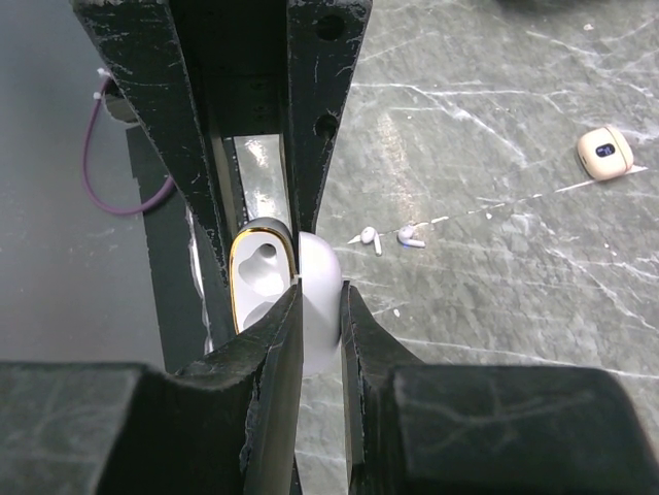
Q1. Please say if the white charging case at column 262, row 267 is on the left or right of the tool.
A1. left

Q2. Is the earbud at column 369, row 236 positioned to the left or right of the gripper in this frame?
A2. right

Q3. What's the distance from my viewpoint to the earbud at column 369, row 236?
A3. 430 millimetres

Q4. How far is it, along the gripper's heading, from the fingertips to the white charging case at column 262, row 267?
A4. 8 millimetres

